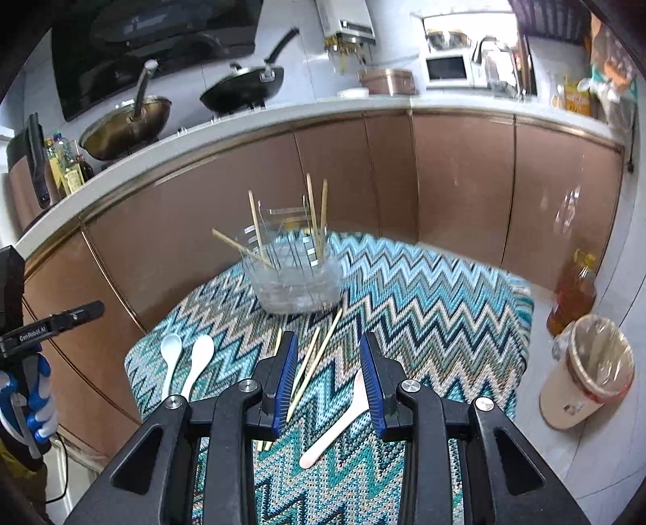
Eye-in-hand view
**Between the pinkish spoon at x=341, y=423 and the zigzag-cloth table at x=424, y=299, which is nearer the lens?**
the pinkish spoon

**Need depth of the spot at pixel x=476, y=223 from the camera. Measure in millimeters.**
910 millimeters

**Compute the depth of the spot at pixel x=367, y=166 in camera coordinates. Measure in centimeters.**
79.5 centimeters

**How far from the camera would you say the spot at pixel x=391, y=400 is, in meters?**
0.070 meters

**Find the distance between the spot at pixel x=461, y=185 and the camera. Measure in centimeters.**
87.1 centimeters

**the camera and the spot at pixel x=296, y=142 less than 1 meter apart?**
yes

